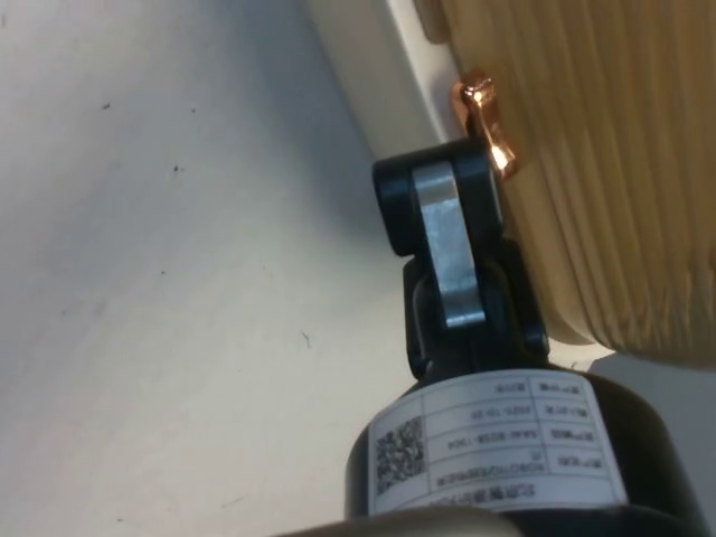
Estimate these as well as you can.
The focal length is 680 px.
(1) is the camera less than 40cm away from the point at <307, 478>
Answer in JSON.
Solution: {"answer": false}
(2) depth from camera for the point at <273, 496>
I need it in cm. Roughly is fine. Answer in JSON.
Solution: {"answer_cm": 50}
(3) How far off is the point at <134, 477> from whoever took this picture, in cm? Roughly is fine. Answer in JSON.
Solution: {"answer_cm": 43}
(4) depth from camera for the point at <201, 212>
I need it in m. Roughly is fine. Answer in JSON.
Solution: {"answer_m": 0.38}
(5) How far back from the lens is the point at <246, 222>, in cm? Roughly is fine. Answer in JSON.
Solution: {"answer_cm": 39}
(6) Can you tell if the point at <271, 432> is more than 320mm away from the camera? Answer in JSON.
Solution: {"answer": true}
